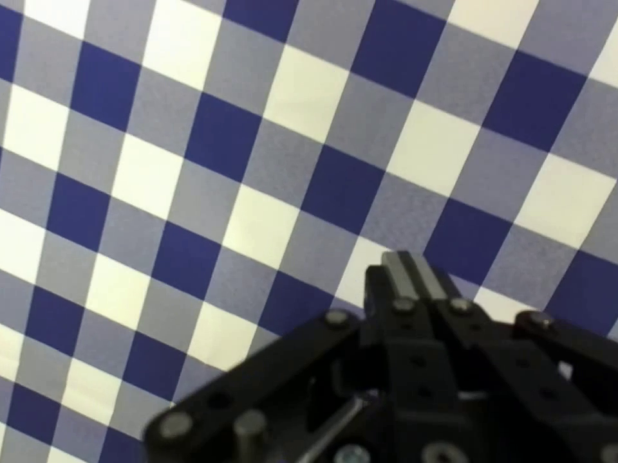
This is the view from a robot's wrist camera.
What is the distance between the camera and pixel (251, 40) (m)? 0.280
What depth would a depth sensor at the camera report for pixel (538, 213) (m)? 0.277
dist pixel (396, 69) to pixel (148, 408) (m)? 0.297
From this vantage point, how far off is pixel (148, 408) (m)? 0.357
